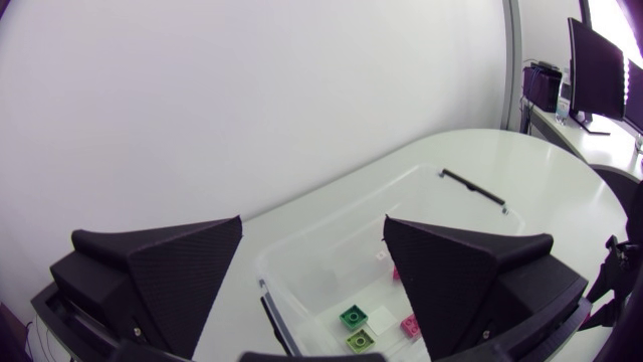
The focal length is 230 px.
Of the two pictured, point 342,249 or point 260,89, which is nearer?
point 342,249

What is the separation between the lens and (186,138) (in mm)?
415

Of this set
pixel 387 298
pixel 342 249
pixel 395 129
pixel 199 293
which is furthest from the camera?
pixel 395 129

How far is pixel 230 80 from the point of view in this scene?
41.0 cm

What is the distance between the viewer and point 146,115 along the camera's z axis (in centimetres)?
35.5

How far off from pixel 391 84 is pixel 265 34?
1.228 ft

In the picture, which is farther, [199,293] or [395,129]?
[395,129]

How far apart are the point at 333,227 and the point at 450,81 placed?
30.59 inches

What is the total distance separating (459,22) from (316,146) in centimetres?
75.9

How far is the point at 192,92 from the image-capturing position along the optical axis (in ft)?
1.259

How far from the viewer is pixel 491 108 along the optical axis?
0.982 metres

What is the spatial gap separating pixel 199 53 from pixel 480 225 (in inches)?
21.40

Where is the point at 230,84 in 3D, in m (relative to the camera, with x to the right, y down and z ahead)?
(-0.162, -0.157, 0.414)

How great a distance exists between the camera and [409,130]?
701mm

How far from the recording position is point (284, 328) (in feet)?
0.532

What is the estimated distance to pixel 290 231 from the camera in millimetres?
492

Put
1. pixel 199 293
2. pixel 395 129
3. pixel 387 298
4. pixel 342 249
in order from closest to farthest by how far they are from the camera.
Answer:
1. pixel 199 293
2. pixel 342 249
3. pixel 387 298
4. pixel 395 129

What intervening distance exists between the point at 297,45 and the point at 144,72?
32.1 centimetres

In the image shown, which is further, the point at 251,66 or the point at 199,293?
the point at 251,66

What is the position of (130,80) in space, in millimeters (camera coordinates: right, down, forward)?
(-348, -159, 311)

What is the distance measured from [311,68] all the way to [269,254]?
396 mm

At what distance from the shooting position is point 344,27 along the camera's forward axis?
0.462 meters

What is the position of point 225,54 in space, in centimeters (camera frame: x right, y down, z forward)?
(-16.8, -21.2, 38.3)
